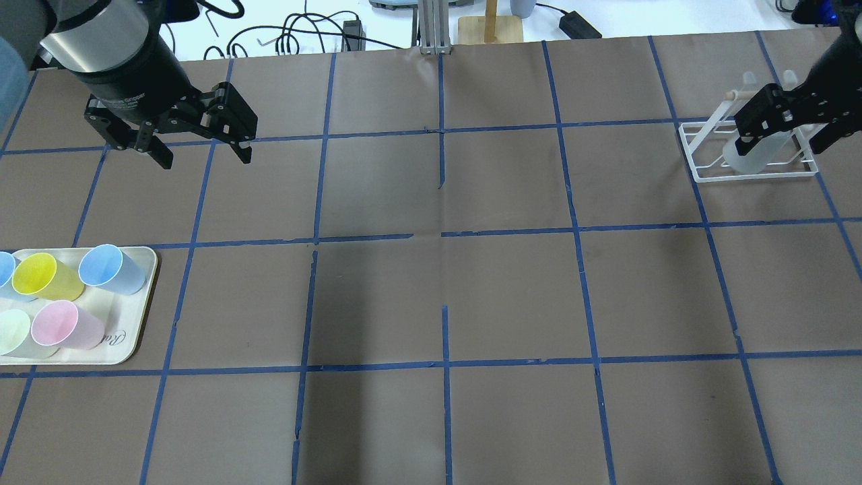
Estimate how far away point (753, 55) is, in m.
1.011
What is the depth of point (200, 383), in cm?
79.6
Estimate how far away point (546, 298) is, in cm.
82.4
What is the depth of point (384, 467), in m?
0.725
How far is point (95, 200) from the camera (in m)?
0.958
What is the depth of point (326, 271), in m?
0.866
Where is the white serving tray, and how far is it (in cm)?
(122, 318), 84.6 cm
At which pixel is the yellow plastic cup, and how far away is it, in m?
(38, 273), 0.841 m
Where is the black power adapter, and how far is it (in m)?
(573, 24), 1.164 m
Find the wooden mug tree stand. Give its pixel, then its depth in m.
(490, 27), 1.141 m
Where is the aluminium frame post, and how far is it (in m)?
(434, 15), 0.972 m
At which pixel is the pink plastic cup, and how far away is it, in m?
(61, 324), 0.809 m
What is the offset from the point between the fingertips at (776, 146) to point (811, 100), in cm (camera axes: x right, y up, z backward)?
-3.4, 2.8, 9.7
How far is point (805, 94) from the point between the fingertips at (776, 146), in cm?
11.1
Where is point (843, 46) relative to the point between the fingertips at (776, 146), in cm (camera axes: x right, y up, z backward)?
-4.0, 6.6, 14.2
